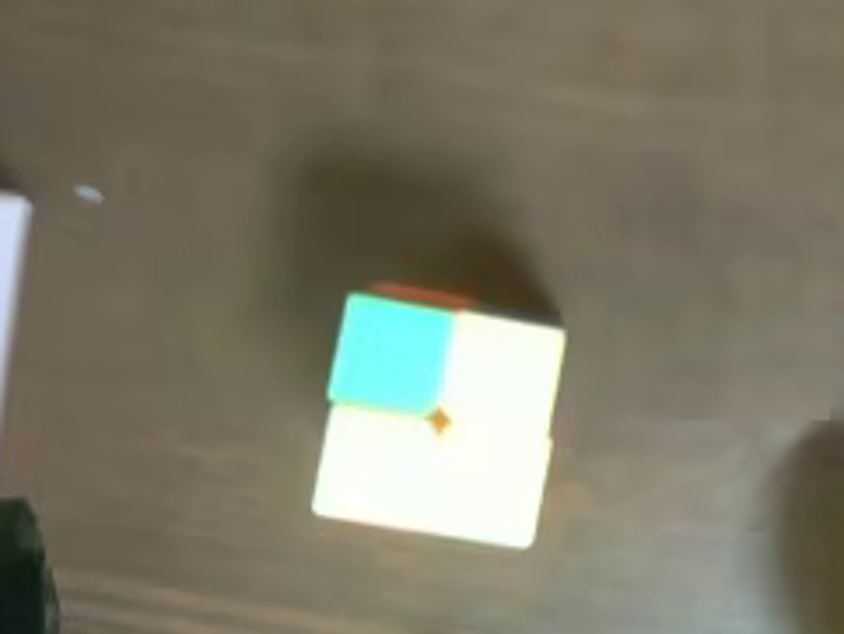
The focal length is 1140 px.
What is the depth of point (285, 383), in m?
0.303
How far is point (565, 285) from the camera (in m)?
0.310
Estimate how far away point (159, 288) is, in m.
0.303
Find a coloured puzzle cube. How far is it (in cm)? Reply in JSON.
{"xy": [446, 366], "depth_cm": 25.6}
